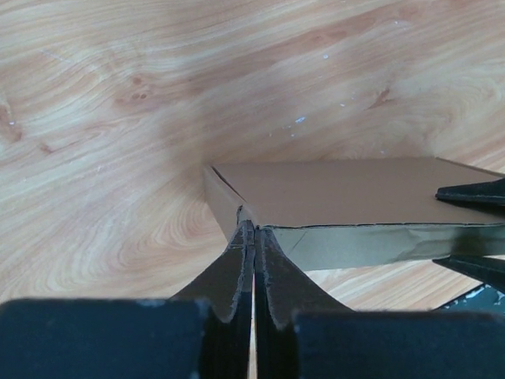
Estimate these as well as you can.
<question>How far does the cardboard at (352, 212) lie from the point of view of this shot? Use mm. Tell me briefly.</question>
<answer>I'd estimate 175 mm.</answer>
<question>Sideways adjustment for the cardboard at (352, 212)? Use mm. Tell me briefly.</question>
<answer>Around 45 mm to the right.</answer>
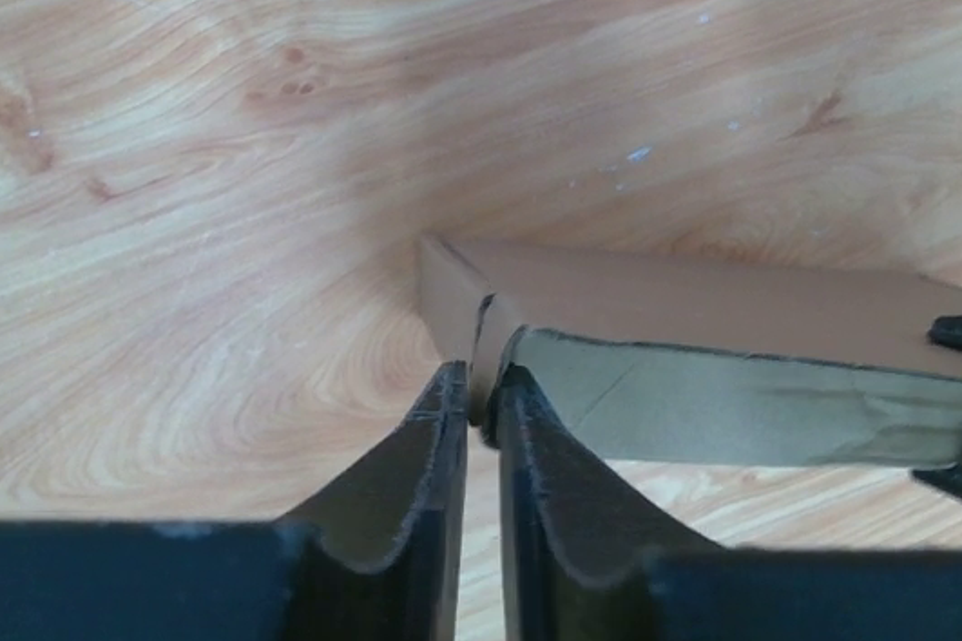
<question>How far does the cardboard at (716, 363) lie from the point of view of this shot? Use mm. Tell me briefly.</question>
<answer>I'd estimate 153 mm.</answer>
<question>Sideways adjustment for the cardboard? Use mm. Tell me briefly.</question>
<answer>Around 46 mm to the right.</answer>
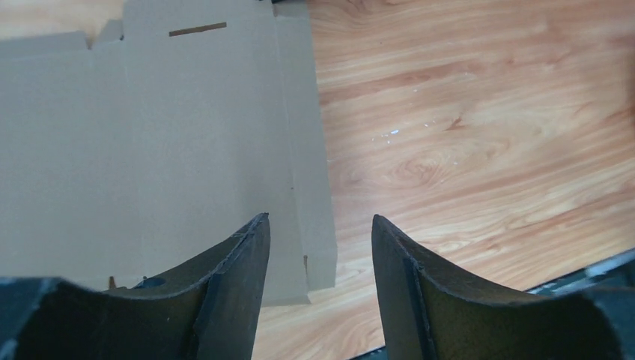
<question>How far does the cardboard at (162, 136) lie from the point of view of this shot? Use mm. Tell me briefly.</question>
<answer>I'd estimate 305 mm.</answer>
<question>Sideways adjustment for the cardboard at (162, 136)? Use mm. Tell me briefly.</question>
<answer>Around 152 mm to the left.</answer>
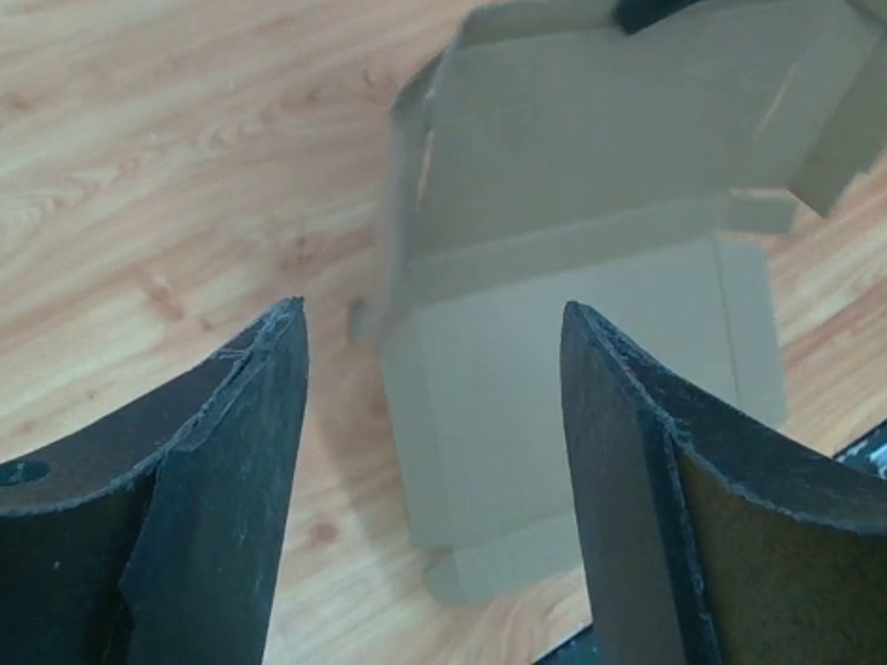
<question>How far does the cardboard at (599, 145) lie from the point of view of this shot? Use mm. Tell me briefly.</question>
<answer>I'd estimate 364 mm.</answer>
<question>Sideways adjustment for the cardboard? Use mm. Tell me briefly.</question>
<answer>Around 72 mm to the right.</answer>
